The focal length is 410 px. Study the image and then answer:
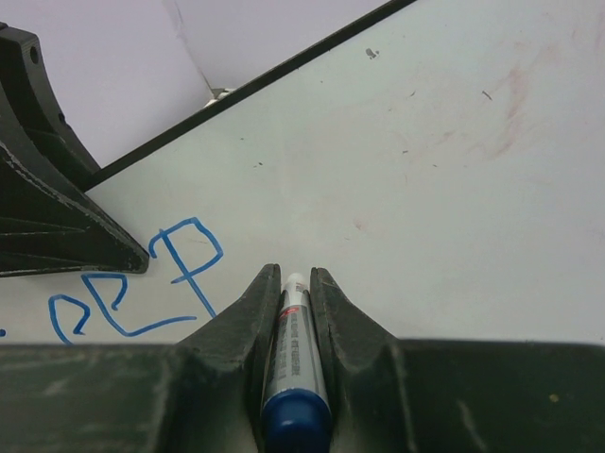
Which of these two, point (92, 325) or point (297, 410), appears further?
point (92, 325)

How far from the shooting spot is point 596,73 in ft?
0.686

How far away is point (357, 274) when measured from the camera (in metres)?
0.243

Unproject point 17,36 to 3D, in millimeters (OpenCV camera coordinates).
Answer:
(-126, -84, 179)

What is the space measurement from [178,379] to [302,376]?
0.156ft

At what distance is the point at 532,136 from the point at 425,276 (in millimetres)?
98

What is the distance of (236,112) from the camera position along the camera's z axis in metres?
0.206

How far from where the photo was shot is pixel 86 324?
0.795 ft

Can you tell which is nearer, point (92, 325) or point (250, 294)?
point (250, 294)

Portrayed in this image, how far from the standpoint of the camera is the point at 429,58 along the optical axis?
8.00 inches

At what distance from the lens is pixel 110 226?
0.670 feet

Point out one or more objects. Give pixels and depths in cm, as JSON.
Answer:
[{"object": "pen", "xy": [293, 349], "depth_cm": 9.1}]

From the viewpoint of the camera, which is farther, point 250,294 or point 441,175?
point 441,175

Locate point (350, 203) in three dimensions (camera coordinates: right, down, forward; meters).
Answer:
(0.026, -0.013, 0.228)

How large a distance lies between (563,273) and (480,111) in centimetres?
11.8

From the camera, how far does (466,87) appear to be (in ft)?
0.687

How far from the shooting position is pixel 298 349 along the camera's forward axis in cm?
9.1

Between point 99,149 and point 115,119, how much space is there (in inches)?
2.54
